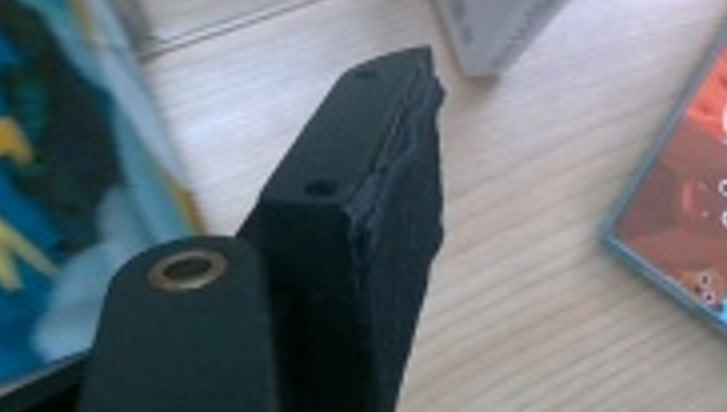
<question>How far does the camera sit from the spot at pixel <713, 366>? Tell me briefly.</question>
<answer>275 mm from the camera.</answer>
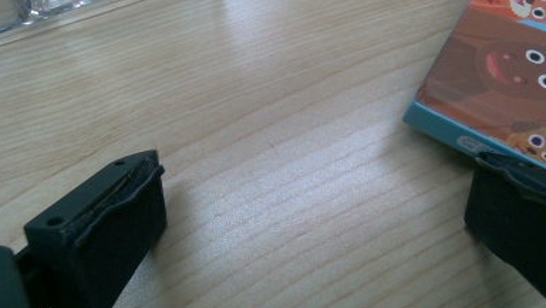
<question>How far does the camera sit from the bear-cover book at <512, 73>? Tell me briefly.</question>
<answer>90 mm from the camera.</answer>
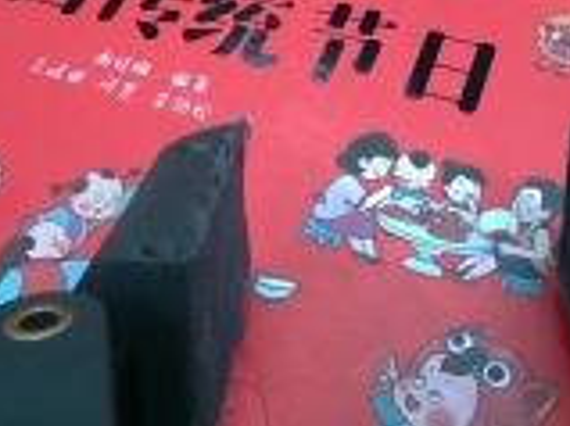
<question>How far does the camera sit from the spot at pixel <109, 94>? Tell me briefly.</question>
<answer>134 mm from the camera.</answer>
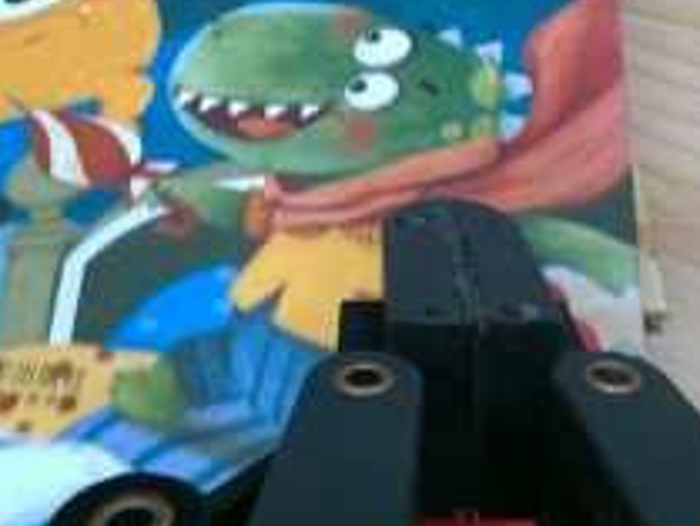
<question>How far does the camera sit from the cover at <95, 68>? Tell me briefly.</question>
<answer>164 mm from the camera.</answer>
